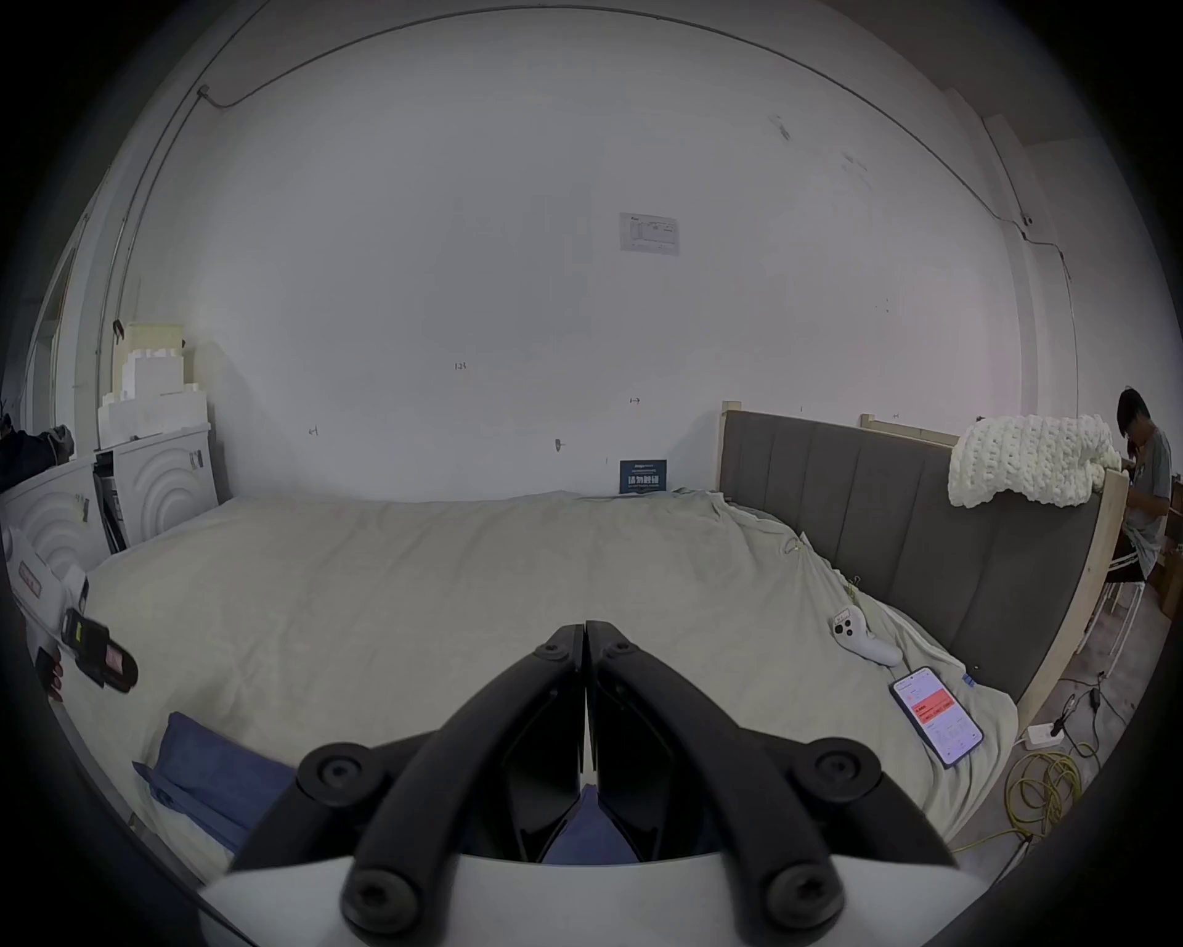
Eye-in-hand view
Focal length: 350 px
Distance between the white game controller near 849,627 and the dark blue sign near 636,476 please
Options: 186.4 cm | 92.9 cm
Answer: 92.9 cm
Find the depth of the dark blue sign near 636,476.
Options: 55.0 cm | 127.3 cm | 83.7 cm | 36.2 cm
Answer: 127.3 cm
